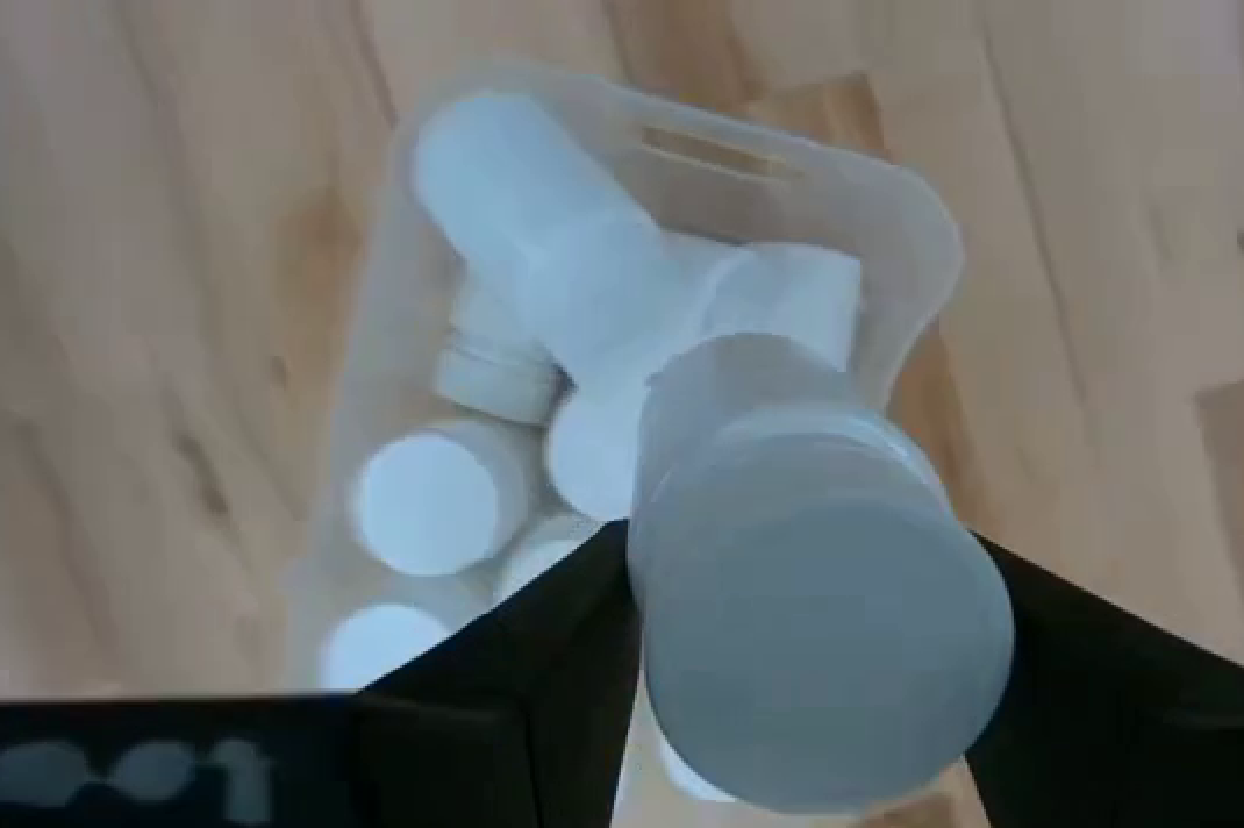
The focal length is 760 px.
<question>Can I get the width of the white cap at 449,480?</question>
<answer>It measures about 1.8 in.</answer>
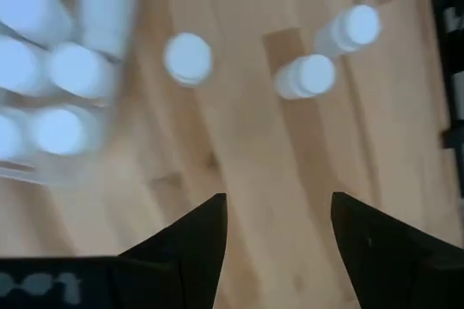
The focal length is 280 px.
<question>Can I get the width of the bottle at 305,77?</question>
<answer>It measures about 1.5 in.</answer>
